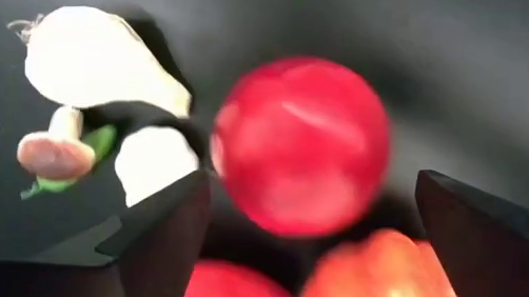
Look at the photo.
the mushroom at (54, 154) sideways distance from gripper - Left by 11.0cm.
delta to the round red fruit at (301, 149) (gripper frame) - Left by 0.6cm, up by 1.5cm, back by 0.1cm.
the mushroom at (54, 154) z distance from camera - 14.5cm.
